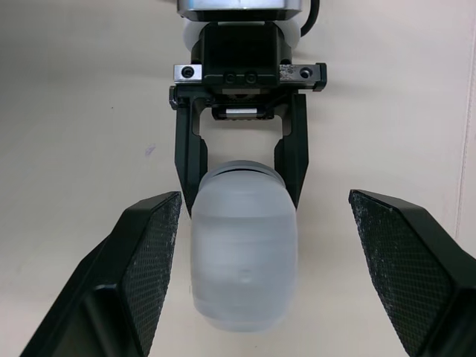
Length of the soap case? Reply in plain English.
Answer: Measured end to end, the soap case is approximately 2.8 in.
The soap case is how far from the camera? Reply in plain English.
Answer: The estimated depth of the soap case from the camera is 4.3 in.
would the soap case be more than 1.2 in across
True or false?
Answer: True
